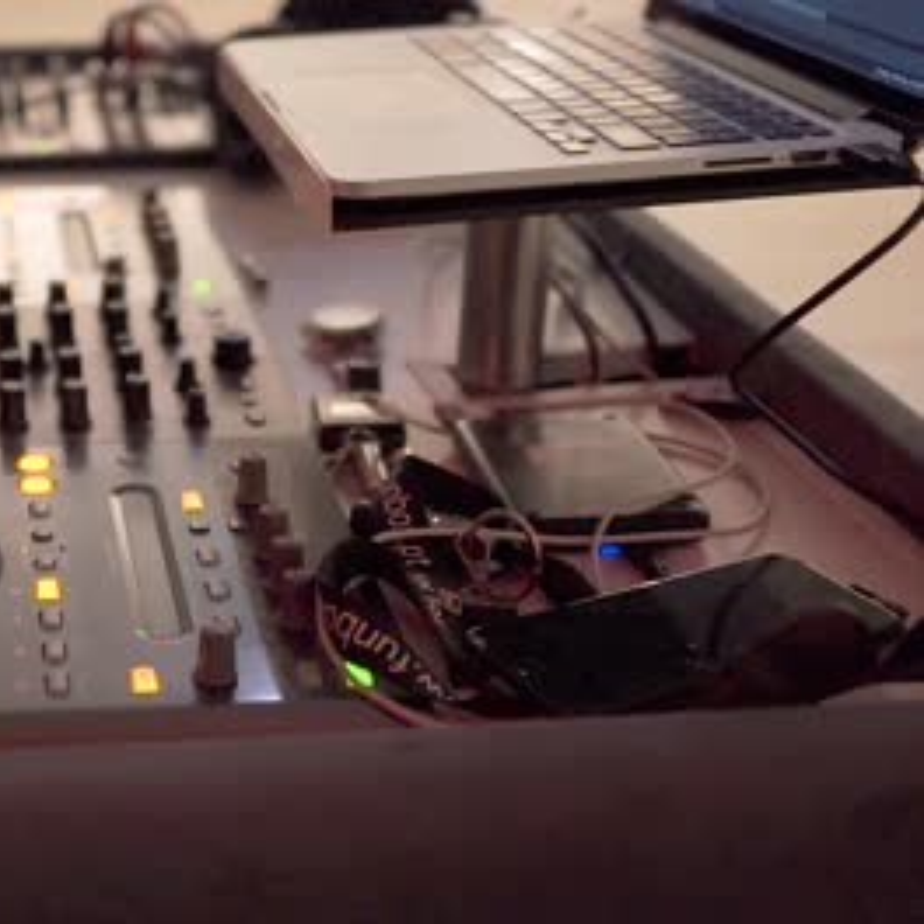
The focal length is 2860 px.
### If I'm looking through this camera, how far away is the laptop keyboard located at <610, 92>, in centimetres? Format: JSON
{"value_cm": 110.3}

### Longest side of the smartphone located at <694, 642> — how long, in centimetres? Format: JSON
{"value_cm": 13.4}

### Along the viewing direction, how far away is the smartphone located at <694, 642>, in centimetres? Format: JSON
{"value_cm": 91.2}

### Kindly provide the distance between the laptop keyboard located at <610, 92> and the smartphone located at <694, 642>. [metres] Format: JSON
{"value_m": 0.276}

